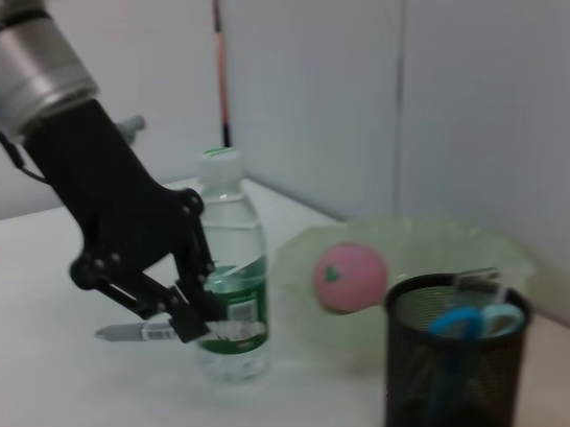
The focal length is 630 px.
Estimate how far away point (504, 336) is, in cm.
34.5
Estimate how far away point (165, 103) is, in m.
0.959
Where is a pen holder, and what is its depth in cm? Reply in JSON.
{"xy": [452, 385], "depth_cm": 35.9}
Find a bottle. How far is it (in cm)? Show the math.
Pixel: (232, 359)
Endpoints: (234, 149), (234, 382)
Apparent span = 382 - 149 = 233 px
Actual span: about 18.1 cm
Distance = focal length * actual span / apparent span = 630 * 18.1 / 233 = 48.9 cm
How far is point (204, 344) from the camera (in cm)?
48.4
